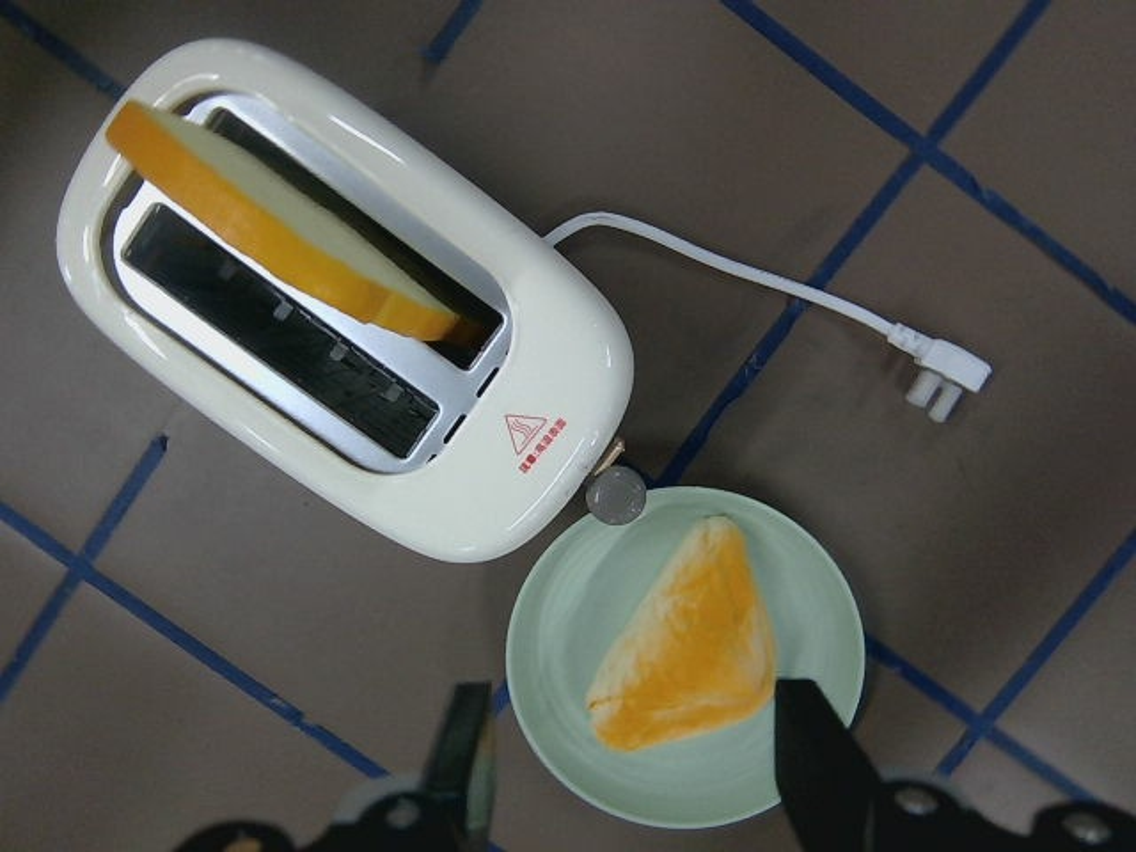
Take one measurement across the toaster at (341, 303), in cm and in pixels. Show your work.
Physical span ≈ 13.0 cm
Edges: (241, 439), (445, 164)
Span in the image = √((445 − 241)² + (439 − 164)²) = 342 px
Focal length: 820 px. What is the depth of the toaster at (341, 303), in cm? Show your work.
Depth = focal length × physical span ÷ span in the image = 820 × 13.0 ÷ 342 = 31.2 cm
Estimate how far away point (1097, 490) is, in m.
0.467
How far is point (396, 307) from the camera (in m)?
0.269
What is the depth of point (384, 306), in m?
0.263
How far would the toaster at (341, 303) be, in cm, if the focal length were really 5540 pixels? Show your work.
Depth = focal length × physical span ÷ span in the image = 5540 × 13.0 ÷ 342 = 210.6 cm
